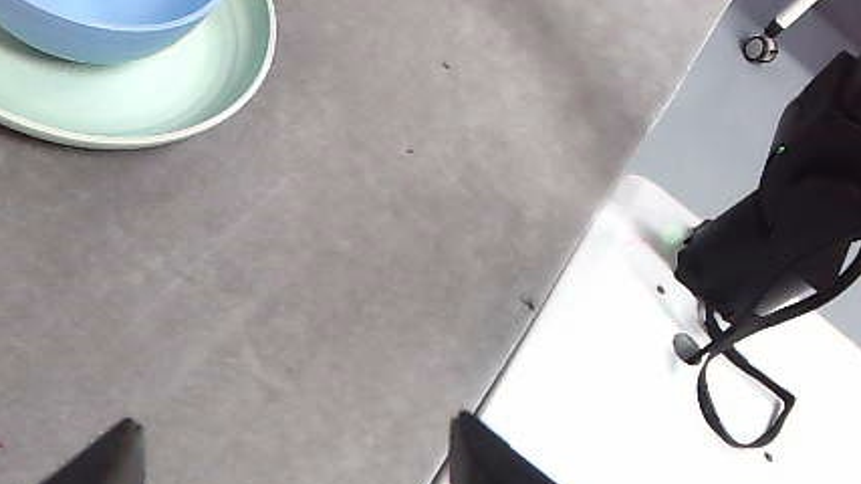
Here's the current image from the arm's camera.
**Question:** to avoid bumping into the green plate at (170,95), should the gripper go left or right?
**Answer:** right

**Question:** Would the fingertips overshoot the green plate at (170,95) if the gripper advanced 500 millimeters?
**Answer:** yep

